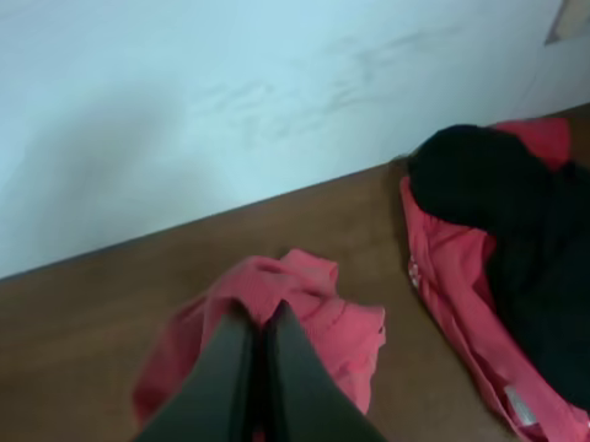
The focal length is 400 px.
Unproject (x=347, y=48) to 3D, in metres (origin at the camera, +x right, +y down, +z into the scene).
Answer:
(0.048, -0.161, 0.376)

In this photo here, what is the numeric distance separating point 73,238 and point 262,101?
1.079 feet

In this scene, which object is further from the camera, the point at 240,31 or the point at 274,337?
the point at 240,31

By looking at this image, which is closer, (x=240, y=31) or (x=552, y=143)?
(x=240, y=31)

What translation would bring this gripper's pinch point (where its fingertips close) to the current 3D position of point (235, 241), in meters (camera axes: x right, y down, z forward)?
(-0.072, -0.007, 0.439)

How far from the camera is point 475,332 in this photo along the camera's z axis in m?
0.401

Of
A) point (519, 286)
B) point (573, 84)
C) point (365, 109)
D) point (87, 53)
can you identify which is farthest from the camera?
point (573, 84)

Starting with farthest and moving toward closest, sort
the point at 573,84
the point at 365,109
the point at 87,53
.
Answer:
the point at 573,84 > the point at 365,109 > the point at 87,53

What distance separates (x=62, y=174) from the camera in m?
0.414

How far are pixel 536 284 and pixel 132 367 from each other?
444mm

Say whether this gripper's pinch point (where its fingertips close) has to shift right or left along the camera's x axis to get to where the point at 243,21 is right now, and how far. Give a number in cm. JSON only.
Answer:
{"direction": "left", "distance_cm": 3.3}

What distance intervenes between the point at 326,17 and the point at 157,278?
375mm

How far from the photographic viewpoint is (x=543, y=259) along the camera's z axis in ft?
1.277

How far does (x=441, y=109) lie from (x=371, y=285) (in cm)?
22.3

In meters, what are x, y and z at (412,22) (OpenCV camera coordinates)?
(0.105, -0.180, 0.371)

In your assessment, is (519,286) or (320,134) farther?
(320,134)

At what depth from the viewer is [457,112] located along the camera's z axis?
500 mm

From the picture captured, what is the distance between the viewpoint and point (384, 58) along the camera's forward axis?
398 millimetres

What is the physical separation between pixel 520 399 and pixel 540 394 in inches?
0.67

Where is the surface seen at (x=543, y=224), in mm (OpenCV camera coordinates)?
(238, 3, 406)

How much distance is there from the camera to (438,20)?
37.6cm

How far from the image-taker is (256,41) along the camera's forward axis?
0.344 m

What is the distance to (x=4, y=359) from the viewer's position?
502 millimetres

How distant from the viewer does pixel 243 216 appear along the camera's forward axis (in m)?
0.549

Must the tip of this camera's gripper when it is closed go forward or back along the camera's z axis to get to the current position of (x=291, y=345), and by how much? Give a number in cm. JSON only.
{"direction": "back", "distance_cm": 2.1}

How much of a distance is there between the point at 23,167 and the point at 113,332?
233mm

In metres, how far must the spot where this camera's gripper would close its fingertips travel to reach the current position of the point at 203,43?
0.308
